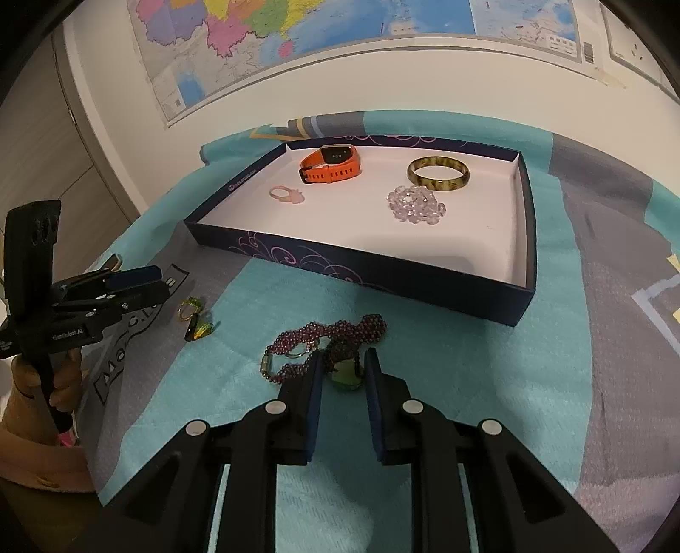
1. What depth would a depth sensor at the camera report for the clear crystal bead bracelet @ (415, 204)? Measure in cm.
about 19 cm
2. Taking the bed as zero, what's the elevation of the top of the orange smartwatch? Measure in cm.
about 2 cm
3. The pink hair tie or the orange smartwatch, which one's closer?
the pink hair tie
